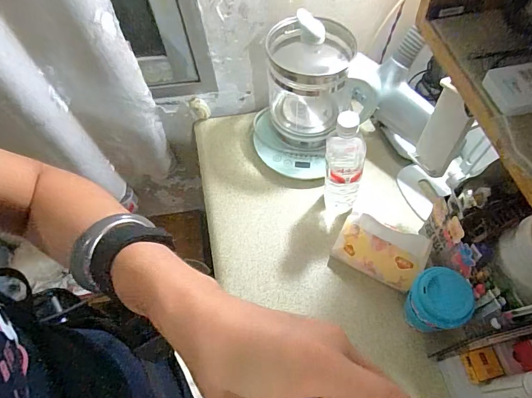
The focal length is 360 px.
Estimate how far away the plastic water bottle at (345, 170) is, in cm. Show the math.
Endpoints: (347, 110), (342, 214)
Actual span ≈ 17.2 cm
Span in pixels = √((347 - 342)² + (214 - 110)²) = 104 px
Distance = focal length · actual span / span in pixels = 360 · 17.2 / 104 = 59.5 cm
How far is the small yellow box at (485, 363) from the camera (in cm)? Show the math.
Endpoints: (465, 371), (499, 358)
Actual span ≈ 5.1 cm
Span in pixels = √((499 - 465)² + (371 - 358)²) = 36 px
Distance = focal length · actual span / span in pixels = 360 · 5.1 / 36 = 51.0 cm
